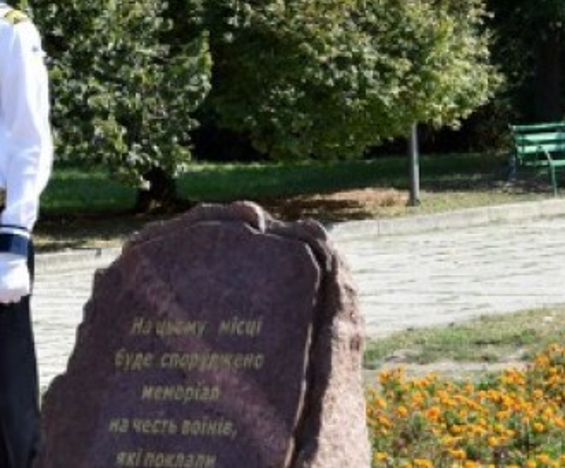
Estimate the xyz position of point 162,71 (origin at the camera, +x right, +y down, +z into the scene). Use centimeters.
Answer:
(-126, -171, 2451)

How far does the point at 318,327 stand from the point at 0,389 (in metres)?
1.39

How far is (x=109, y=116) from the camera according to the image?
2360 cm

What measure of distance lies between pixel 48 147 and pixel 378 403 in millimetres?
3599

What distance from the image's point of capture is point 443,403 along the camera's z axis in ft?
33.7

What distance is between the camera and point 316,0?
26.5 m

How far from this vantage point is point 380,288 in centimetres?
1822

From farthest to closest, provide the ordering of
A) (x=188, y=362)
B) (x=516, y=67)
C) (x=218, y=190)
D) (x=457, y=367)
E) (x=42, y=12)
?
(x=516, y=67)
(x=218, y=190)
(x=42, y=12)
(x=457, y=367)
(x=188, y=362)

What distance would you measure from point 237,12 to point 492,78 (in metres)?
5.91

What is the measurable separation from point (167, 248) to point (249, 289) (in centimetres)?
31

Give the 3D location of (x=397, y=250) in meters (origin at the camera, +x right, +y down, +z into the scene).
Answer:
(1.11, 0.16, 22.47)

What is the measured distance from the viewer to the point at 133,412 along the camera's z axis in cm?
625

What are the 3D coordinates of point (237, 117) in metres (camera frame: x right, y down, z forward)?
(-0.52, -1.35, 27.10)

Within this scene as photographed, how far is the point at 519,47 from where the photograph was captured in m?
37.3

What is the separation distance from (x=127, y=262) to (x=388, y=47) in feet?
69.9

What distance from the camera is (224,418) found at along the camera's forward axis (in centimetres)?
607

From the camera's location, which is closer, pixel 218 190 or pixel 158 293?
pixel 158 293

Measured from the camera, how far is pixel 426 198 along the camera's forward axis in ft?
94.7

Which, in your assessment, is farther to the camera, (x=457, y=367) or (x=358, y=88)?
(x=358, y=88)

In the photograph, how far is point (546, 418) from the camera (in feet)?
32.1

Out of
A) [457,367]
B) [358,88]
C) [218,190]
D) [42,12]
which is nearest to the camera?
[457,367]

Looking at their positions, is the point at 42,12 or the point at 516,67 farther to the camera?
the point at 516,67

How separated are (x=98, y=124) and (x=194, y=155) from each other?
16428 mm
